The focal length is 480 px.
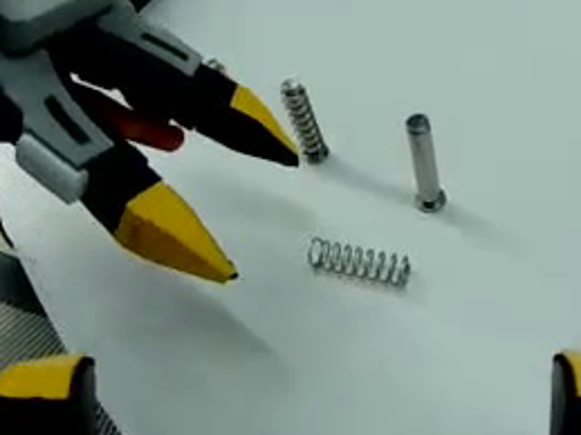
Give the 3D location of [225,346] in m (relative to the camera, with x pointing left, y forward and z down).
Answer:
(0.034, 0.236, 0.067)

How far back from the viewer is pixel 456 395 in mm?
182

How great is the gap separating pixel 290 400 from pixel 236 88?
154 millimetres

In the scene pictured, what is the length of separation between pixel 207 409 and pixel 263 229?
11.0cm

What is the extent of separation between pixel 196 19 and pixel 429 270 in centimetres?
44.7

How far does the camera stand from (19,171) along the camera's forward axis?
1.417ft

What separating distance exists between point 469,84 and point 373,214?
126 mm

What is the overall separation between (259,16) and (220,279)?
1.274ft

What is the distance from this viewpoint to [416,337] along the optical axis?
20.6 centimetres

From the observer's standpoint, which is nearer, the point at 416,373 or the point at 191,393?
the point at 416,373

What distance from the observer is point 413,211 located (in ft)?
0.824

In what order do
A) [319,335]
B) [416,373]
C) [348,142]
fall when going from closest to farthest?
1. [416,373]
2. [319,335]
3. [348,142]

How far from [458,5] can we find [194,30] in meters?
0.301

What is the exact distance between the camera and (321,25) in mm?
420

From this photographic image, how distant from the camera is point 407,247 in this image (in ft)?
0.781

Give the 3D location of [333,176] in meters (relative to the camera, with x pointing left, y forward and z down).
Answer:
(-0.026, 0.289, -0.025)

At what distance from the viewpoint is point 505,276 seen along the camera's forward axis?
208mm

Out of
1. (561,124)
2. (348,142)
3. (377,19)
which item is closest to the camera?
(561,124)

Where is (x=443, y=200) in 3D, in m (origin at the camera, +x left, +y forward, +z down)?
(-0.082, 0.246, -0.008)

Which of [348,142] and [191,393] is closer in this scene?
[191,393]

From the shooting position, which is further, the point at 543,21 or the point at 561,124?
the point at 543,21

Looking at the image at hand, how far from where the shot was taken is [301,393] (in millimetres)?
207

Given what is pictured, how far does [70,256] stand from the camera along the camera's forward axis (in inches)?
12.53
